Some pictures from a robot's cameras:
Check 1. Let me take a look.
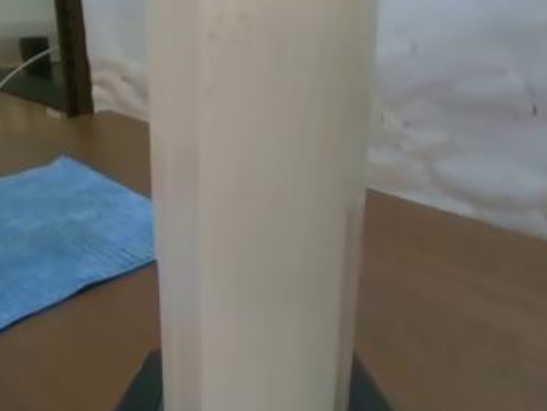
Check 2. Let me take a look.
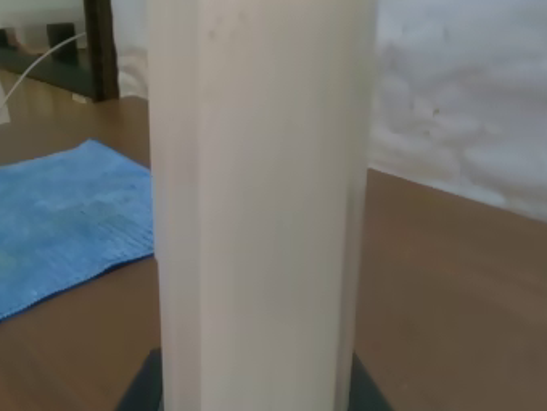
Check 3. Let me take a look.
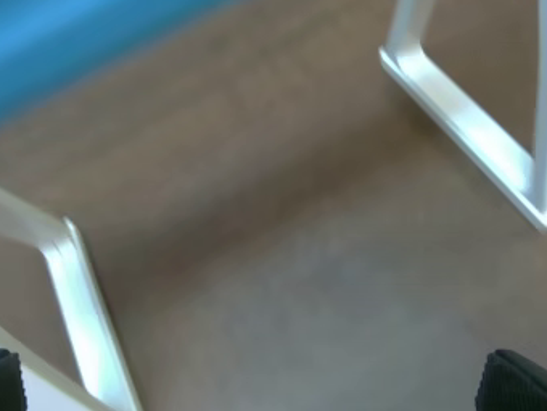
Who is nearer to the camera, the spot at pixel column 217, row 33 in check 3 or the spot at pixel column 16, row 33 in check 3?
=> Looks like the spot at pixel column 16, row 33 in check 3.
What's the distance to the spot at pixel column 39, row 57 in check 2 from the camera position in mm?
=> That's 1274 mm.
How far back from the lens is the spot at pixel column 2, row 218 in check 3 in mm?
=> Roughly 298 mm from the viewpoint.
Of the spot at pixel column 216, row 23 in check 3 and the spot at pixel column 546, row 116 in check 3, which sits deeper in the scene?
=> Farther: the spot at pixel column 216, row 23 in check 3
